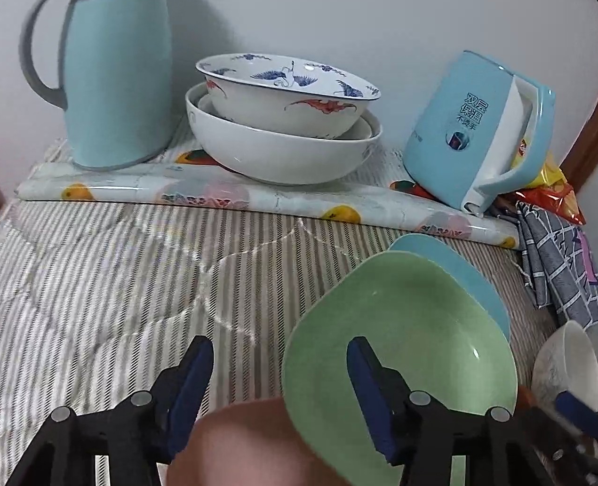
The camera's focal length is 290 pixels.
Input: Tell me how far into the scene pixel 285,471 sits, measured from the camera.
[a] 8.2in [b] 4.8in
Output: [b]
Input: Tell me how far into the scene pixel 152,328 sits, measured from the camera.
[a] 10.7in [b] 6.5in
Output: [b]
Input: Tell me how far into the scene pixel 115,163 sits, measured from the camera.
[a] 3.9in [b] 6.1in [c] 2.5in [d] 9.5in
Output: [d]
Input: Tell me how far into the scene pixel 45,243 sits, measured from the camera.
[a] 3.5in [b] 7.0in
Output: [b]
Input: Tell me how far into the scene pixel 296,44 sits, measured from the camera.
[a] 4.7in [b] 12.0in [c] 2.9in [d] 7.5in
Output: [b]
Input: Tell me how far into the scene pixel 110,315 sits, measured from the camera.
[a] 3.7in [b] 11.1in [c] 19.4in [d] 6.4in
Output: [d]
